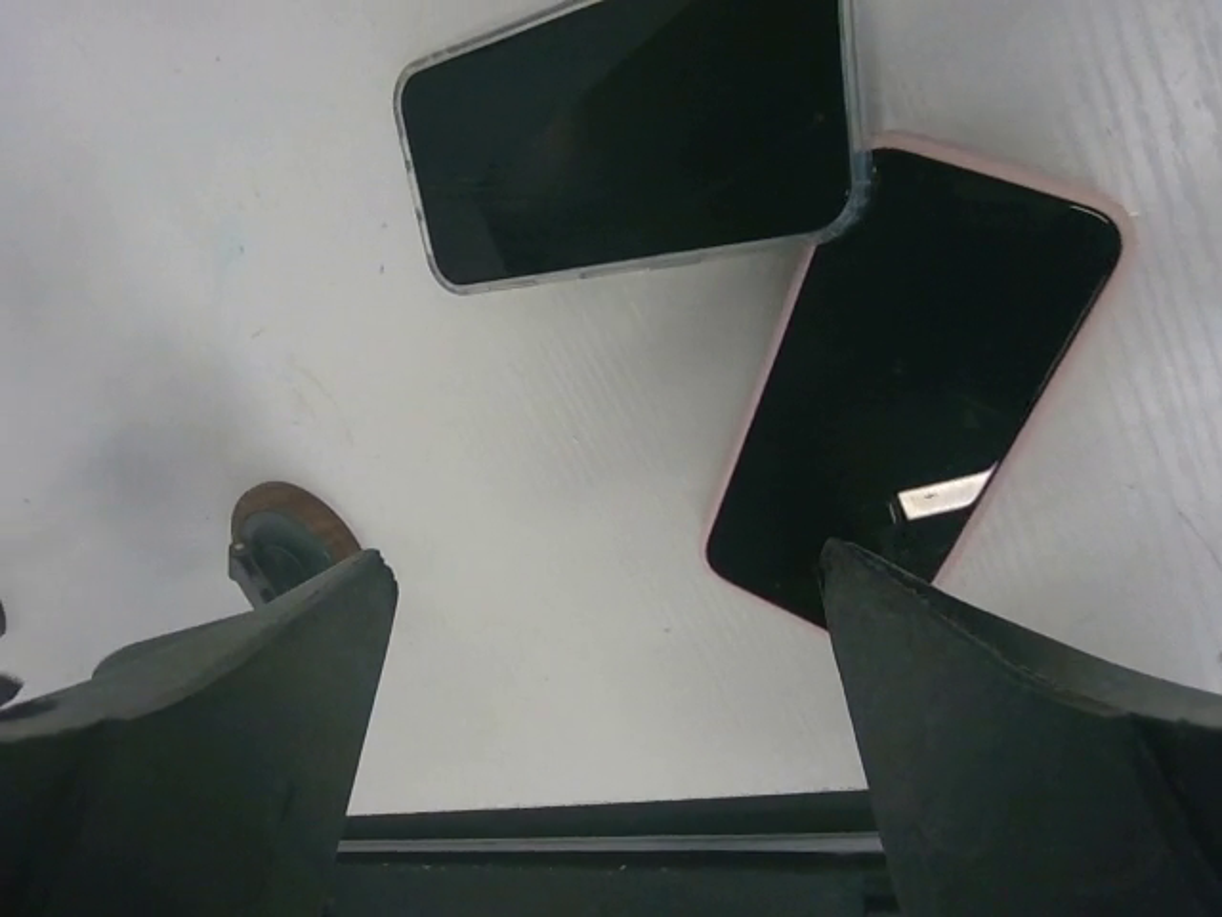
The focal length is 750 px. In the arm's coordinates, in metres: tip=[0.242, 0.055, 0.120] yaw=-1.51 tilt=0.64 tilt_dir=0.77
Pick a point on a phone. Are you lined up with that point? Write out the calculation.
Phone: pixel (596, 138)
Where the gripper would land if lowered vertically: (748, 413)
Error right in the picture ≈ -0.048 m
Error up in the picture ≈ 0.078 m
Picture right, in the arm's axes = (cos(yaw), sin(yaw)) = (cos(-1.51), sin(-1.51)) = (0.061, -0.998)
Picture up, in the arm's axes = (-sin(yaw), cos(yaw)) = (0.998, 0.061)
Move = error right × picture right + error up × picture up = -0.048 × (0.061, -0.998) + 0.078 × (0.998, 0.061) = (0.075, 0.053) m
New position = tip + move = (0.242, 0.055) + (0.075, 0.053) = (0.317, 0.108) m
Length of the move = √(0.075² + 0.053²) = 0.092 m
Lined up (within 0.02 m)? 0.092 ≥ 0.02, so no
